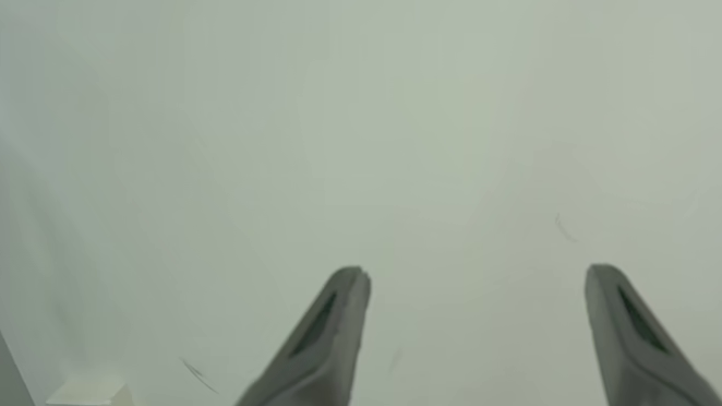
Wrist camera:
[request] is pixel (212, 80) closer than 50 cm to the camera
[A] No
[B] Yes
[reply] [A] No
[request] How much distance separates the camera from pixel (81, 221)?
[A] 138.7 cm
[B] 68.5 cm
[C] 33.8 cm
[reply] [B] 68.5 cm
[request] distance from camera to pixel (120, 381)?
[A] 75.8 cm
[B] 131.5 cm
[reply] [A] 75.8 cm
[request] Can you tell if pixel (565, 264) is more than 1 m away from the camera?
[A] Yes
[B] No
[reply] [B] No
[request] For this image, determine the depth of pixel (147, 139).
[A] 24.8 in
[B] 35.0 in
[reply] [A] 24.8 in
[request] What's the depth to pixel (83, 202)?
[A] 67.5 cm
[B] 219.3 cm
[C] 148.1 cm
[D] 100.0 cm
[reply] [A] 67.5 cm
